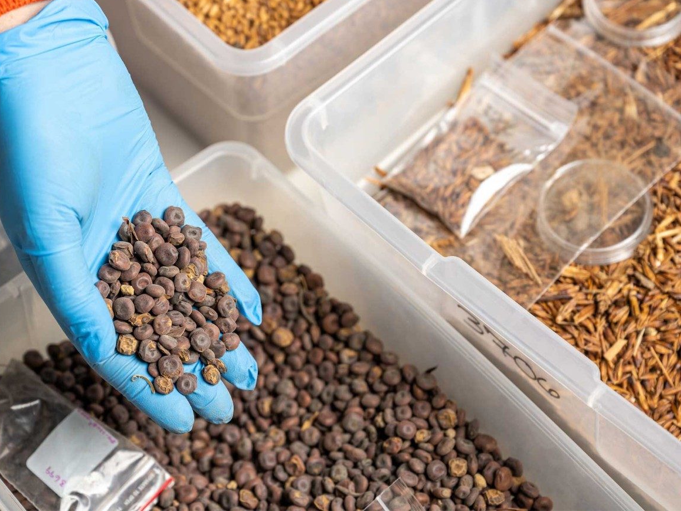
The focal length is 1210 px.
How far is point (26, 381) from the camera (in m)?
0.57
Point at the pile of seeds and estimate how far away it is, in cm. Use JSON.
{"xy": [169, 301], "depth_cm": 51.7}
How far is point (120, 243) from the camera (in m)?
0.51
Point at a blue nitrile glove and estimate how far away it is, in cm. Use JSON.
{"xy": [88, 189], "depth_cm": 50.2}
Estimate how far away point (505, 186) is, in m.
0.63
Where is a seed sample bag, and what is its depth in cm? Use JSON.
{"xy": [483, 147], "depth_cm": 63.9}
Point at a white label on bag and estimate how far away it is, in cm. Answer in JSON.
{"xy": [71, 451], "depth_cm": 54.8}
